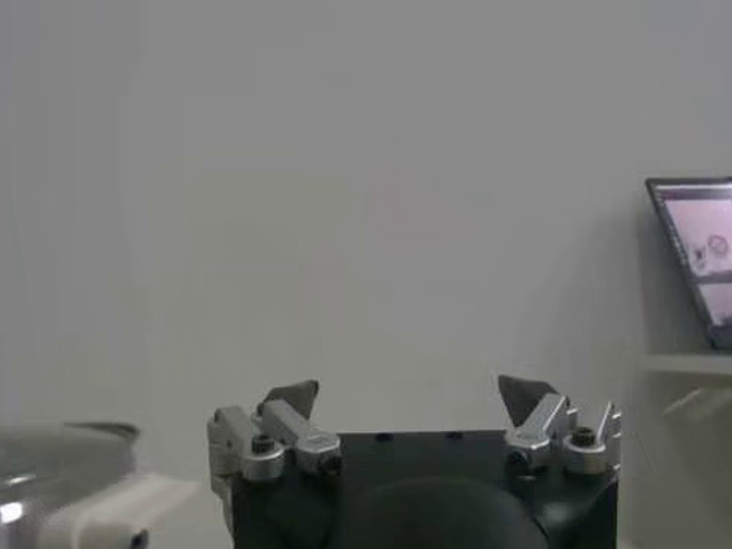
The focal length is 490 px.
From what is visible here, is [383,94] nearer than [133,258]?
No

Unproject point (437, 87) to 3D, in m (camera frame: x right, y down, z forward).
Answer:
(0.101, -0.262, 0.688)

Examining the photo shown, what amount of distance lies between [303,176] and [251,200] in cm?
7.4

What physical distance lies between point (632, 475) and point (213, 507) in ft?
1.83

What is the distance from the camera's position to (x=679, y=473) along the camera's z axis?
0.66 metres

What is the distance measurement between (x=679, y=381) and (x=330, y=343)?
44.6cm

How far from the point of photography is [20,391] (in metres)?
0.55

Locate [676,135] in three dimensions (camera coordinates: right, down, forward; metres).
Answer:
(0.477, -0.215, 0.725)

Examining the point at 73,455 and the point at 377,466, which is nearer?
the point at 377,466

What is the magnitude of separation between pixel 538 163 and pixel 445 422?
38.6cm

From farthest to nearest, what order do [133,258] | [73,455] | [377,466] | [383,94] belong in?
[383,94], [133,258], [73,455], [377,466]

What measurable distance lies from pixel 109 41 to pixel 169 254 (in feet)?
0.95

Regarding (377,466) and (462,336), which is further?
(462,336)

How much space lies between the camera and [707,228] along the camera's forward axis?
64.5cm

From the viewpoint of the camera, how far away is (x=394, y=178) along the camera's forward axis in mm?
664

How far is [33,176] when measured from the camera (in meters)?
0.59

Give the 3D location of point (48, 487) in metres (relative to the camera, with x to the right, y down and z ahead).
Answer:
(-0.161, 0.108, 0.256)

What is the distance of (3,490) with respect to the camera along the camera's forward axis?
23.5cm

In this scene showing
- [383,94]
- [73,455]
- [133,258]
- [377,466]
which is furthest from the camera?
[383,94]

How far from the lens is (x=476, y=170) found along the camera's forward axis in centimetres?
67.9

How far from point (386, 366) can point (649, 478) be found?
404 mm

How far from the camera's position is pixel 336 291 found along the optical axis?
0.63 meters

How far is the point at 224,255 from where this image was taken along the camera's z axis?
61.0cm
